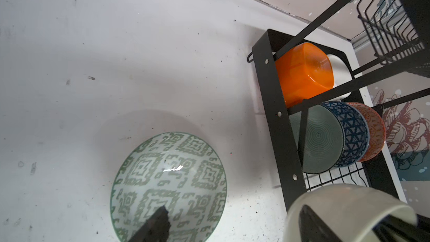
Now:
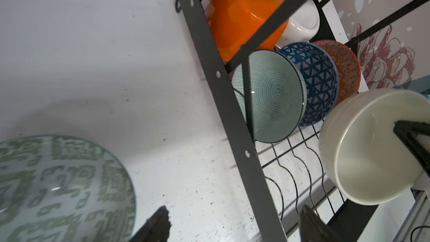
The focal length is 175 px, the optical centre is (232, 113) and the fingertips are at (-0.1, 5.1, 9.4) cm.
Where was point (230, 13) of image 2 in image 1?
[291, 73]
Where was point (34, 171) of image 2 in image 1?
[163, 154]
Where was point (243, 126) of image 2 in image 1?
[295, 155]
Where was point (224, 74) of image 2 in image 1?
[284, 115]
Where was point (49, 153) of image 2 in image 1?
[178, 145]
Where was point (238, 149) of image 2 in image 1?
[286, 172]
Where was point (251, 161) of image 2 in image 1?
[297, 183]
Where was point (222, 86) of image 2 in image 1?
[281, 123]
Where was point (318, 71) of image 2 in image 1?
[350, 125]
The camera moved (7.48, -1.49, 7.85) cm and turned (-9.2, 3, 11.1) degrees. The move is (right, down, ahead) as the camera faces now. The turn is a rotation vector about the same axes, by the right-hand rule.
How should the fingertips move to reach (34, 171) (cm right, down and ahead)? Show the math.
Match in image 1: (163, 154)
Lens distortion: small
With the camera's turn undone = (163, 154) rotated by (9.2, -3, -11.1) degrees = (161, 139)
Disparity in x = 161 − 34 = 127 px
Pixels from centre = 161 − 232 = -71 px
Depth = (focal length × move right − pixels from centre × move ahead) ÷ disparity = (175 × 7.48 − (-71) × 7.85) ÷ 127 = (1309 − (-557.35)) ÷ 127 = 1866.35 ÷ 127 = 14.7 cm
Right of the camera ≈ -16.7 cm
Down from the camera ≈ 4.6 cm
From the fingertips = (right, down, depth) − fingertips = (-16.7, 4.6, 14.7) − (-0.1, 5.1, 9.4) = (-16.6, -0.5, 5.3) cm
Between the fingers? no
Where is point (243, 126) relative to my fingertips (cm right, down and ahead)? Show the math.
Match in image 1: (295, 155)
Lens distortion: small
With the camera's turn undone = (295, 155) rotated by (9.2, -3, -11.1) degrees = (288, 114)
Disparity in x = 288 − 243 = 45 px
Pixels from centre = 288 − 232 = 56 px
Depth = (focal length × move right − pixels from centre × move ahead) ÷ disparity = (175 × 7.48 − 56 × 7.85) ÷ 45 = (1309 − 439.6) ÷ 45 = 869.4 ÷ 45 = 19.3 cm
Right of the camera = (x − centre x) × depth ÷ focal length = (243 − 232) × 19.3 ÷ 175 = 1.2 cm
Down from the camera = (y − centre y) × depth ÷ focal length = (126 − 113) × 19.3 ÷ 175 = 1.4 cm
From the fingertips = (right, down, depth) − fingertips = (1.2, 1.4, 19.3) − (-0.1, 5.1, 9.4) = (1.3, -3.7, 9.9) cm
Between the fingers? no
